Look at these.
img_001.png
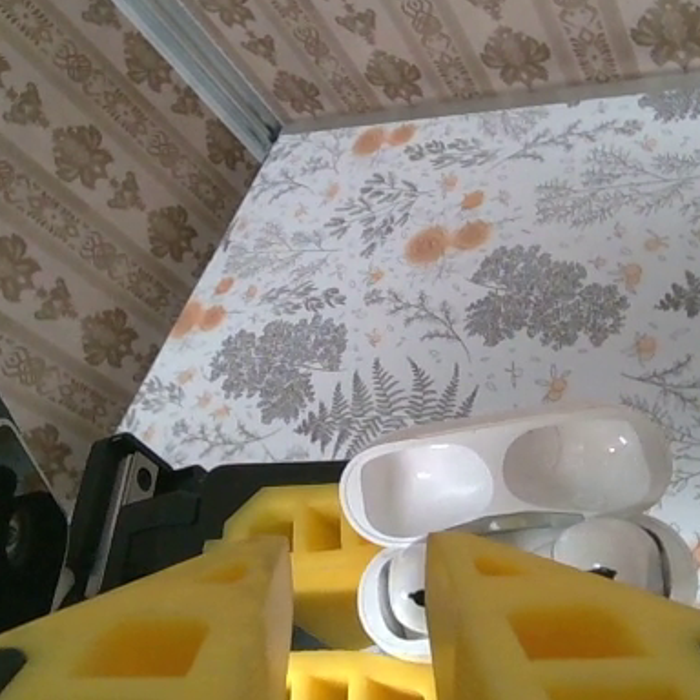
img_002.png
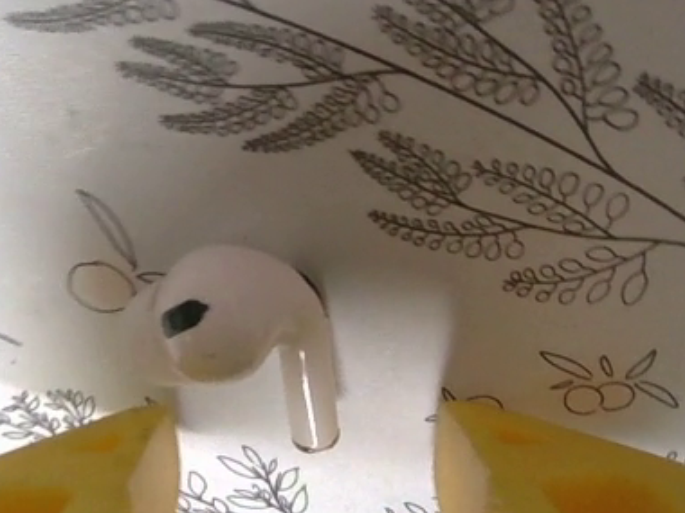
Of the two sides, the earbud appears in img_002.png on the left.
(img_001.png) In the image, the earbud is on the right.
